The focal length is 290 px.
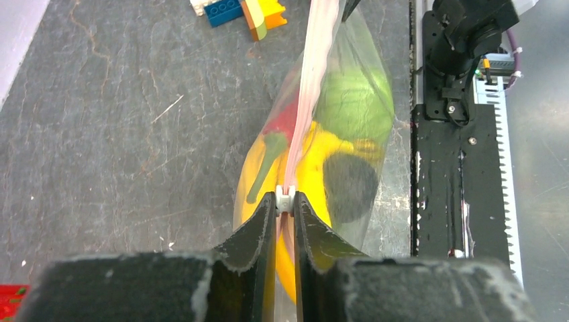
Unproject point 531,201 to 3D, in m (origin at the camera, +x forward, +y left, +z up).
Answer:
(0.385, -0.325, -0.053)

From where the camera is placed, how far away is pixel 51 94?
0.512 metres

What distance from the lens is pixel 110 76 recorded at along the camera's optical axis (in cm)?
51.2

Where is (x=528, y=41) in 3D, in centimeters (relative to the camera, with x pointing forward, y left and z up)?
(45.6, -38.0, 19.1)

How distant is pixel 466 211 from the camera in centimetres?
38.7

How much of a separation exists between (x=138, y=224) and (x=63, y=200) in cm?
13.6

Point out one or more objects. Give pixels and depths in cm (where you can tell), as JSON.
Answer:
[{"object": "pink zipper strip", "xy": [306, 94], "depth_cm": 13.0}, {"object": "red pepper", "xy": [285, 121]}]

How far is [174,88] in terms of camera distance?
49.1 centimetres

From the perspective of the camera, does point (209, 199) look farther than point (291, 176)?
Yes

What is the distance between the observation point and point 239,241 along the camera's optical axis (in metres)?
0.084

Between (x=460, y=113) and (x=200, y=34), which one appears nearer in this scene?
(x=460, y=113)

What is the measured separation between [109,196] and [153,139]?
110 millimetres

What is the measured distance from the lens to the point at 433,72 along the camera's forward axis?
0.442 m

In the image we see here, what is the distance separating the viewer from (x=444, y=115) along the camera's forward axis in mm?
426

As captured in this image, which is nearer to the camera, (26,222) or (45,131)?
(26,222)

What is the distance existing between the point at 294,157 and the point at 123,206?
0.398m

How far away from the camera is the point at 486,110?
0.426m

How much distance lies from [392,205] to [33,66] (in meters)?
0.678
